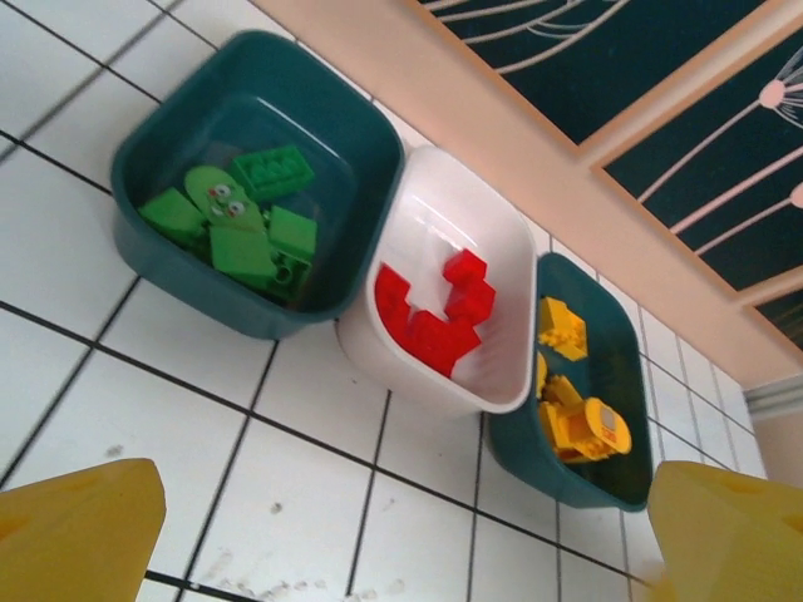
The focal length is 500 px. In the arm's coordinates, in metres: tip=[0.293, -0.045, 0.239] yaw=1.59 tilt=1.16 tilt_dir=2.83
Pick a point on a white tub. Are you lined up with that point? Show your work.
White tub: at (377, 365)
Spot straight below the gripper: (129, 575)
Offset right in the image ≈ 0.124 m
Offset up in the image ≈ 0.144 m
Image right, in the arm's axes = (cos(yaw), sin(yaw)) = (cos(1.59), sin(1.59)) = (-0.019, 1.000)
Image up, in the arm's axes = (-sin(yaw), cos(yaw)) = (-1.000, -0.019)
Move = offset right · image right + offset up · image up = 0.124 · (-0.019, 1.000) + 0.144 · (-1.000, -0.019) = (-0.146, 0.121) m
Target = tip + move = (0.293, -0.045) + (-0.146, 0.121) = (0.147, 0.076) m
Length of the move = √((-0.146)² + 0.121²) = 0.190 m
Lined up (within 0.02 m)? 0.190 ≥ 0.02, so no
